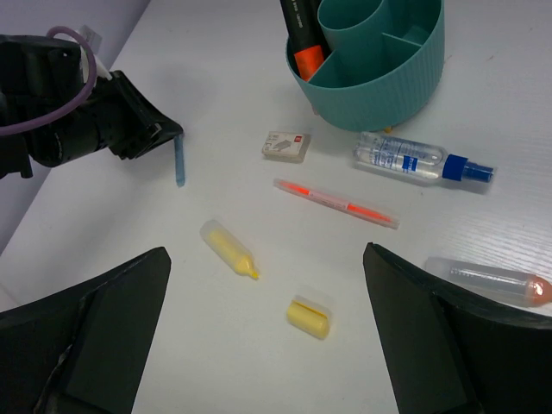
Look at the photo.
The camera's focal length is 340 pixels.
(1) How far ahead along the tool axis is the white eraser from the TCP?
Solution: 238 millimetres.
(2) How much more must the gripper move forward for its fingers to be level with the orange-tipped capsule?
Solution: 47 millimetres.
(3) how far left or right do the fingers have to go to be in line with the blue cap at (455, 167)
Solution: Right: 165 millimetres.
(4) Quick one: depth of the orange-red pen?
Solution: 361 millimetres.
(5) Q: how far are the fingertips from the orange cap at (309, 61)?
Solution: 245 millimetres.
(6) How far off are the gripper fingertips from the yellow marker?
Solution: 249 millimetres.
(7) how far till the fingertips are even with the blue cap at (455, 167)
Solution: 141 millimetres.
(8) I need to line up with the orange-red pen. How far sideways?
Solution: Right: 67 millimetres.
